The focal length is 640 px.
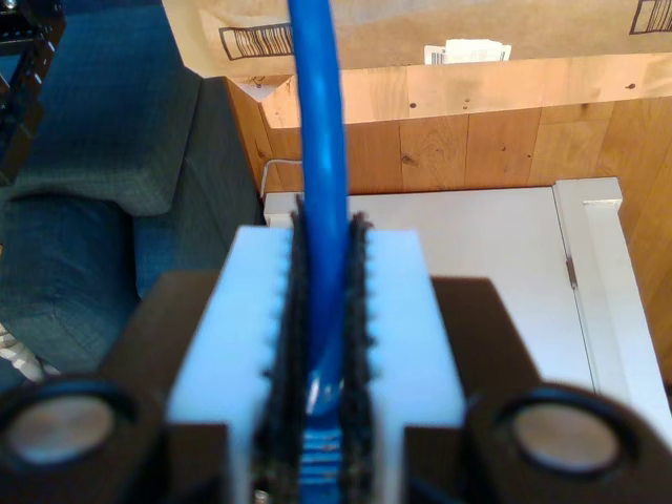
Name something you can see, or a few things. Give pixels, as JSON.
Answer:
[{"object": "cable", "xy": [319, 127]}]

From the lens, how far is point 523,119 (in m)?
1.872

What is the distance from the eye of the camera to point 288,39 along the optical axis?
58.2 centimetres

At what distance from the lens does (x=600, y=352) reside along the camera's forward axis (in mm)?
1792

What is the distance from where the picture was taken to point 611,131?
1.892 meters

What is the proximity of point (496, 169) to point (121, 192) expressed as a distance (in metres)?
1.291

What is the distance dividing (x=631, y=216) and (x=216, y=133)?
1.460 meters

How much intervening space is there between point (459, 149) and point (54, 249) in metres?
1.295

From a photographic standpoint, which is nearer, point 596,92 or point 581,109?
point 596,92

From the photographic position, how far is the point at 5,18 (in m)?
0.602

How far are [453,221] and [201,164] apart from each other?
97.9 centimetres

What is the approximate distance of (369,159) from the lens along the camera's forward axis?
80.95 inches

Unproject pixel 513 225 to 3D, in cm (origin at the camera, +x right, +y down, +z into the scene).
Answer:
(54.9, -7.9, 207.0)

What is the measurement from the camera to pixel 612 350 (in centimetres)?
179.0

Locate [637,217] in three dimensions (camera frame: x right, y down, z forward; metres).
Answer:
(1.007, -0.109, 2.206)

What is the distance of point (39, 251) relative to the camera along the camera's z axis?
3.453 ft

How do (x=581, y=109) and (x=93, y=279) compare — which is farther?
(x=581, y=109)

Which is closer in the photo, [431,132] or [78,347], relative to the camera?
[78,347]
